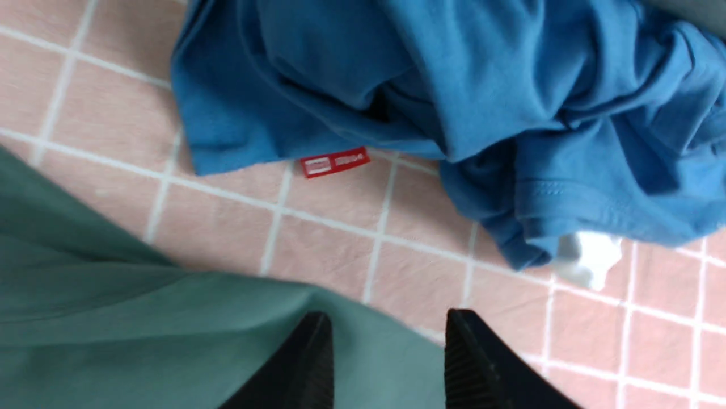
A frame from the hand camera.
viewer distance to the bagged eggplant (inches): not found
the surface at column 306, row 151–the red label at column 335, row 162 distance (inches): 0.6
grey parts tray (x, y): not in frame
